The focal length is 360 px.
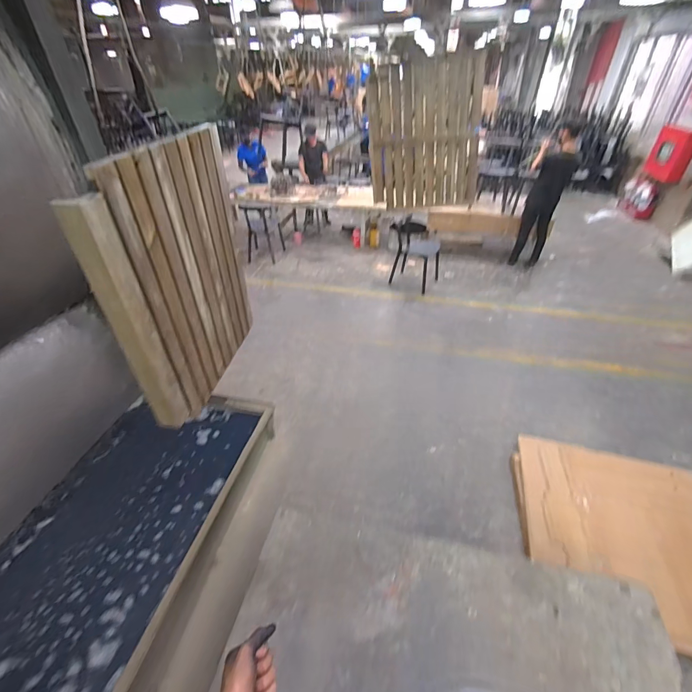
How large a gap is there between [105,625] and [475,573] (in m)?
1.52

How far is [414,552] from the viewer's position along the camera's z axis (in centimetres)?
147.4

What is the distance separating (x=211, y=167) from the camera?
110.0 cm

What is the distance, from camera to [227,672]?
50.8 cm

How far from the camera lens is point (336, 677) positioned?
1.17 metres

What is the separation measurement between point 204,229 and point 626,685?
1970 millimetres

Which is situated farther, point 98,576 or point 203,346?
point 98,576

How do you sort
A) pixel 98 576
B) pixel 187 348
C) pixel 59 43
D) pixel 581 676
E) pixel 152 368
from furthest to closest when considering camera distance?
1. pixel 98 576
2. pixel 59 43
3. pixel 581 676
4. pixel 187 348
5. pixel 152 368

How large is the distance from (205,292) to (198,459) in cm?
139.5

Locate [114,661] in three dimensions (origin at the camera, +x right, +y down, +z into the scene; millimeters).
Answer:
(-922, 1258, 1421)

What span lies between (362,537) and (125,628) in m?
1.06

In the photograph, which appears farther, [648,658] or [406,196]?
[406,196]

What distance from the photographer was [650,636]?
1242 mm

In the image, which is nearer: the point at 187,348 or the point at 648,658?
the point at 187,348

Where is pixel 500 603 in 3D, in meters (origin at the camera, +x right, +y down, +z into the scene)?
(0.567, 0.946, 1.309)

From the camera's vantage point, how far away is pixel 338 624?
1.26 metres

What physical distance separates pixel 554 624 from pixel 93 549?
79.19 inches

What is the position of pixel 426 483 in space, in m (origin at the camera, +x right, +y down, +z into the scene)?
(0.530, 0.913, 2.359)

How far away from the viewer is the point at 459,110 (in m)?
2.00

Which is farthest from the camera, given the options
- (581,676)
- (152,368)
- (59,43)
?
(59,43)

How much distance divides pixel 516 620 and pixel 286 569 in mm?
855

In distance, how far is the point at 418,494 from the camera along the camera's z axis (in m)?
2.31

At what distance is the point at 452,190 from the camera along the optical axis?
2.25 meters
